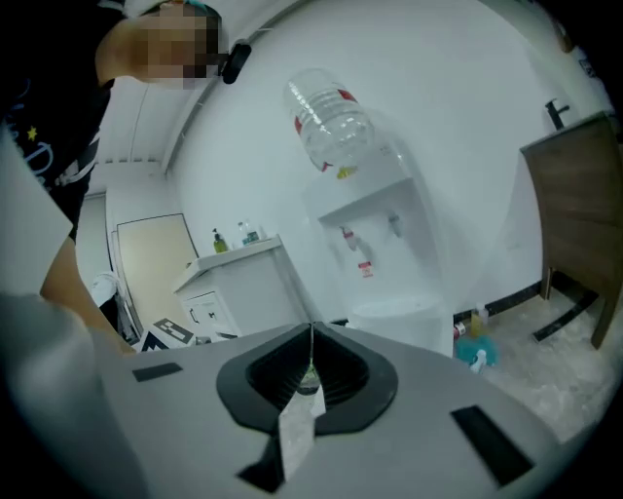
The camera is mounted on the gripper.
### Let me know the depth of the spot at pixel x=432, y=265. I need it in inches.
About 12 inches from the camera.

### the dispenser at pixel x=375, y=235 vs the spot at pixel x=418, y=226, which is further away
The farther one is the dispenser at pixel x=375, y=235.

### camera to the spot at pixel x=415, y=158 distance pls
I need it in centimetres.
It's 48 centimetres away.

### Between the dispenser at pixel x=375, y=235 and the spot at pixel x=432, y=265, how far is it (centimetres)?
Around 16 centimetres, point to point.

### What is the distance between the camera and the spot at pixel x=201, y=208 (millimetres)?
Depth: 1367 millimetres.

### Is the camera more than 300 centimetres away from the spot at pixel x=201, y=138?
No

